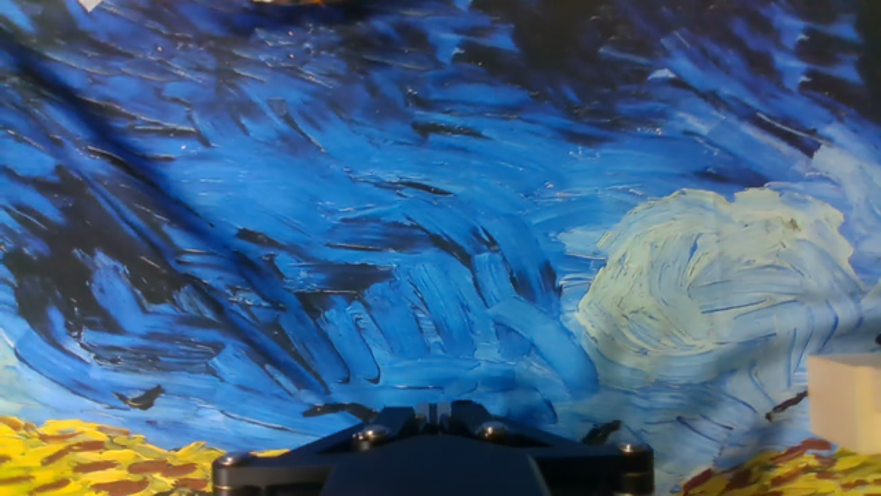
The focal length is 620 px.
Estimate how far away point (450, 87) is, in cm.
48.9
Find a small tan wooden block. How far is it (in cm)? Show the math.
Position in the image: (843, 374)
Edge pixels: (843, 356), (843, 447)
Apparent span = 447 − 356 = 91 px
True span ≈ 6.4 cm
Depth = focal length × true span / apparent span = 620 × 6.4 / 91 = 43.6 cm
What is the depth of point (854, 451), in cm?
43.2
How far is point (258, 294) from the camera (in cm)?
47.4
